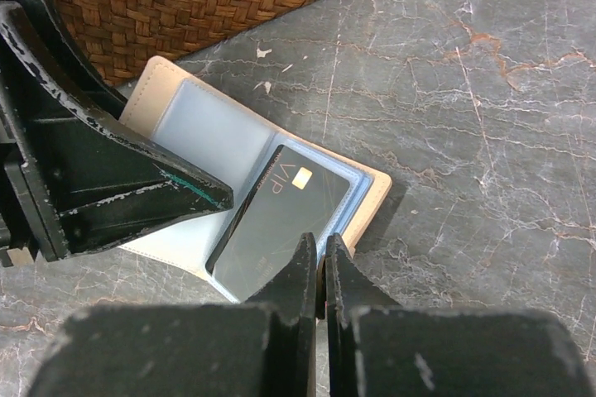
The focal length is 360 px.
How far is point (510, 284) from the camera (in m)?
0.177
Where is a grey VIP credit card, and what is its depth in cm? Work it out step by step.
Pixel: (290, 204)
Edge pixels: (234, 296), (316, 163)
Size in the image = √((316 − 234)² + (296 − 163)²) = 156 px
Actual size ≈ 8.5 cm
Distance from the camera = focal length × actual size / size in the image = 360 × 8.5 / 156 = 19.6 cm
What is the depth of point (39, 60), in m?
0.120
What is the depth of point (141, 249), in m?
0.192
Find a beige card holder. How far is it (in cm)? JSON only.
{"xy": [164, 76], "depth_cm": 17.7}
